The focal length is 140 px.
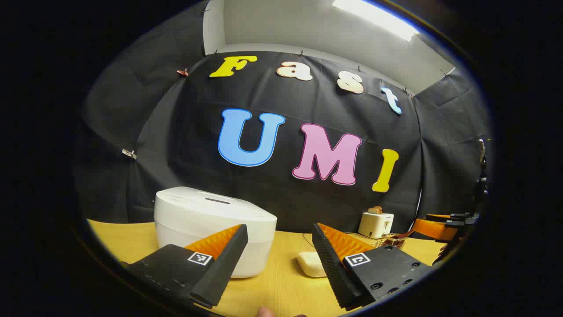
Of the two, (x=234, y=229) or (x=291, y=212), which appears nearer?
(x=234, y=229)

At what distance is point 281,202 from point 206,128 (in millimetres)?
574

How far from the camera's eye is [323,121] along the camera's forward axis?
2.215 ft

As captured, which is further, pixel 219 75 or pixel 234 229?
pixel 219 75

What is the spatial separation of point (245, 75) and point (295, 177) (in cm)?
72.7

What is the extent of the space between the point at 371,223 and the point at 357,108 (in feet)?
2.399

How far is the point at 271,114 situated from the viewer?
2.166ft

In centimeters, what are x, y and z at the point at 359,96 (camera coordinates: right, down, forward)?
(48.3, -47.0, 68.5)

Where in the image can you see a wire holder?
(392, 239)

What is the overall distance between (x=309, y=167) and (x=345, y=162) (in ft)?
0.639

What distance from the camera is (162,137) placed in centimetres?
57.3

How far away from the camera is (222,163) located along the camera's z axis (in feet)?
2.103

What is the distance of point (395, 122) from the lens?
647 mm

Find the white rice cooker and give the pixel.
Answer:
[210,225]

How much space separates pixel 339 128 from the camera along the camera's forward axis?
0.678 meters

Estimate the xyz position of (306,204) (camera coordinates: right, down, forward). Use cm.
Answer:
(12.4, 23.0, 66.1)

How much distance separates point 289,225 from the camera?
655mm

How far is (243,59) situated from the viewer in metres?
0.683
